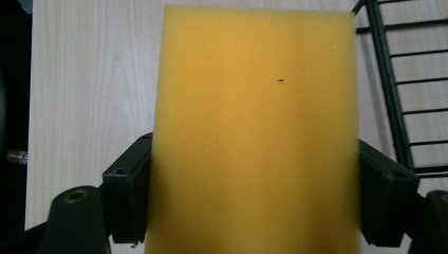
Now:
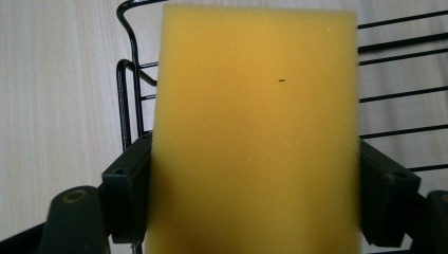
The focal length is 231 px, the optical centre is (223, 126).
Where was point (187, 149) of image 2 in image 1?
moved
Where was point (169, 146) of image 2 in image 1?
moved
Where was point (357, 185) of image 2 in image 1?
on the gripper
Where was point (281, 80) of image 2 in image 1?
moved
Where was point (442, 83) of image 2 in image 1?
out of view
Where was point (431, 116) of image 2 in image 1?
out of view
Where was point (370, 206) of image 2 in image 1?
on the gripper
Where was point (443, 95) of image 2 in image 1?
out of view
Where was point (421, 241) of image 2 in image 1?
on the gripper
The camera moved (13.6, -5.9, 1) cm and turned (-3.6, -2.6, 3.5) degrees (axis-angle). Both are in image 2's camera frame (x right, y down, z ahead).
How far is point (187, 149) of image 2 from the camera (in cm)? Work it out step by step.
Same point in image 1: it moved, so can't triangulate
Depth by eye ≈ 6.5 cm
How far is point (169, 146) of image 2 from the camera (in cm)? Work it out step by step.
Same point in image 1: it moved, so can't triangulate
Depth by eye ≈ 6.6 cm
